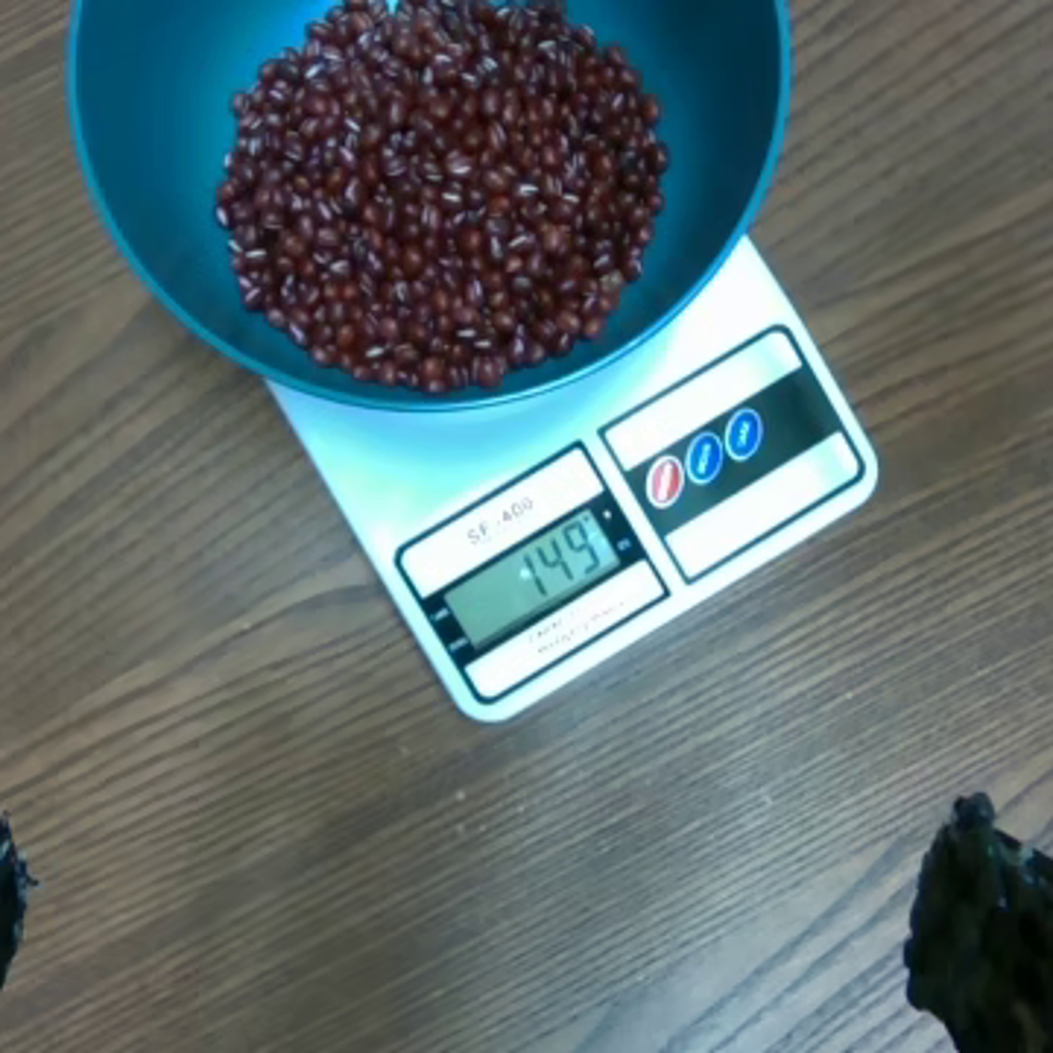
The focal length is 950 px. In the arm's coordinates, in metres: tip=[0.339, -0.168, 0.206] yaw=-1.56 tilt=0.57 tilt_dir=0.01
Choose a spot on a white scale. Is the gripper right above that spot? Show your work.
White scale: at (568, 510)
Going straight down, the gripper lands at: (480, 714)
Offset right in the image ≈ 0.027 m
Offset up in the image ≈ 0.063 m
Image right, in the arm's axes = (cos(yaw), sin(yaw)) = (cos(-1.56), sin(-1.56)) = (0.011, -1.000)
Image up, in the arm's axes = (-sin(yaw), cos(yaw)) = (1.000, 0.011)
Move = offset right * image right + offset up * image up = 0.027 * (0.011, -1.000) + 0.063 * (1.000, 0.011) = (0.063, -0.026) m
Target = tip + move = (0.339, -0.168) + (0.063, -0.026) = (0.402, -0.194) m
Length of the move = sqrt(0.063^2 + (-0.026)^2) = 0.068 m
Lined up (within 0.02 m)? 0.068 >= 0.02, so no
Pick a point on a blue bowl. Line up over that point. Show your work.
Blue bowl: at (165, 54)
Going straight down, the gripper lands at: (480, 714)
Offset right in the image ≈ -0.083 m
Offset up in the image ≈ 0.174 m
Image right, in the arm's axes = (cos(yaw), sin(yaw)) = (cos(-1.56), sin(-1.56)) = (0.011, -1.000)
Image up, in the arm's axes = (-sin(yaw), cos(yaw)) = (1.000, 0.011)
Move = offset right * image right + offset up * image up = -0.083 * (0.011, -1.000) + 0.174 * (1.000, 0.011) = (0.173, 0.085) m
Target = tip + move = (0.339, -0.168) + (0.173, 0.085) = (0.512, -0.083) m
Length of the move = sqrt(0.173^2 + 0.085^2) = 0.193 m
Lined up before moving (within 0.02 m)? 0.193 >= 0.02, so no
